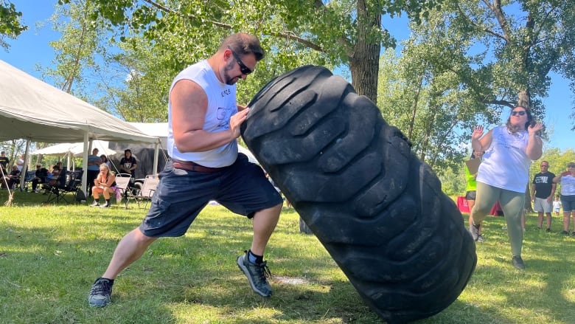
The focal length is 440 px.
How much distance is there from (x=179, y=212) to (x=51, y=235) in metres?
3.96

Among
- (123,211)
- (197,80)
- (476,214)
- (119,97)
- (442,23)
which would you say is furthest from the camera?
(119,97)

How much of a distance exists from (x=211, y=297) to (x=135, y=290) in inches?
24.0

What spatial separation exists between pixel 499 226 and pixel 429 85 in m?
15.1

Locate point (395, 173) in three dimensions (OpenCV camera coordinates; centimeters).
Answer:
(55, 6, 222)

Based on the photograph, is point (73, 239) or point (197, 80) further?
point (73, 239)

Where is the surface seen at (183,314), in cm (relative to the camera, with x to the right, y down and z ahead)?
(-70, 101, 292)

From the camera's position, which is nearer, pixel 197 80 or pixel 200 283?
pixel 197 80

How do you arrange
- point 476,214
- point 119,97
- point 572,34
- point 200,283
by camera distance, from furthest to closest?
point 119,97
point 572,34
point 476,214
point 200,283

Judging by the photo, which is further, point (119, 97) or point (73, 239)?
point (119, 97)

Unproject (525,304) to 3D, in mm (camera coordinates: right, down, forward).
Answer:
(1940, 1161, 3568)

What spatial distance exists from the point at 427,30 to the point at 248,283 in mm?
20178

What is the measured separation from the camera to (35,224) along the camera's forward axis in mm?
7055

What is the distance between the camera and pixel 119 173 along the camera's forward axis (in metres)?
15.5

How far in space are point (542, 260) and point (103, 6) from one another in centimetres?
919

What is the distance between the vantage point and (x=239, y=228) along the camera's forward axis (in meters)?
8.20

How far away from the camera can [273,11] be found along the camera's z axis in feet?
33.1

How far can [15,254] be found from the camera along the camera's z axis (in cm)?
457

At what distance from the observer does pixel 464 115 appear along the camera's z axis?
22.0 m

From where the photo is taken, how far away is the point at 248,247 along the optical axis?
5902 millimetres

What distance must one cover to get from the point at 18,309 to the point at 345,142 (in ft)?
7.87

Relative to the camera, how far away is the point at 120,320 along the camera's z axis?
2.75m

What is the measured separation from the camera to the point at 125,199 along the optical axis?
1380 centimetres
